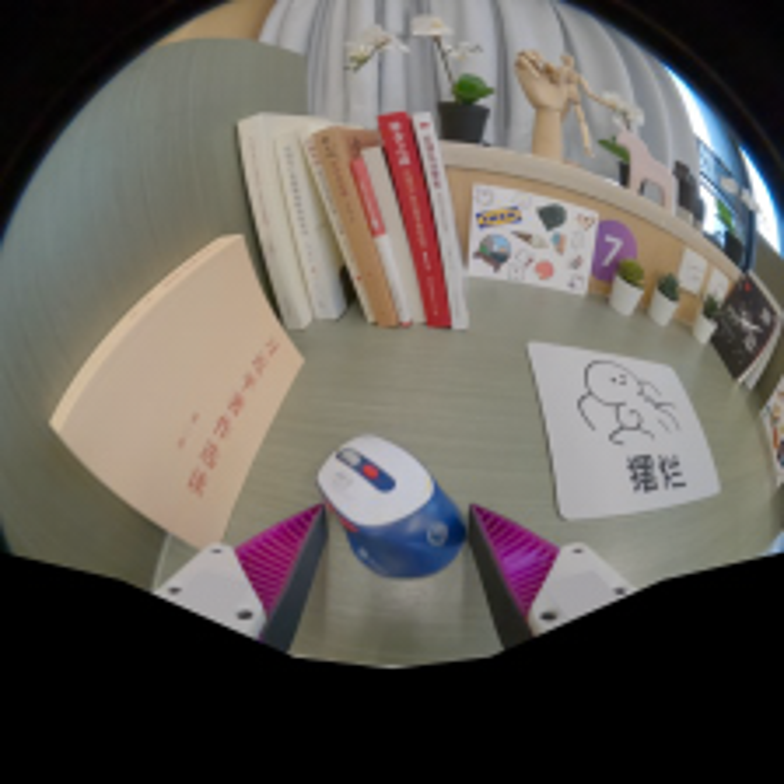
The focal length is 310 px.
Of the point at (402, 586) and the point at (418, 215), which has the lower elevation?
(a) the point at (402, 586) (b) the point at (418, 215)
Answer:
a
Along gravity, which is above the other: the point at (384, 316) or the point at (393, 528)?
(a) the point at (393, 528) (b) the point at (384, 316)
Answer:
a
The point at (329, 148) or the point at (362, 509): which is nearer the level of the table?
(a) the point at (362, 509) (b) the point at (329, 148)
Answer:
a
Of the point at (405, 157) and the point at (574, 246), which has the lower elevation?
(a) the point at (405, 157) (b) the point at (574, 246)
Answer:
b
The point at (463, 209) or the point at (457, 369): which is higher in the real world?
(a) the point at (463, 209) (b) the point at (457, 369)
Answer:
a
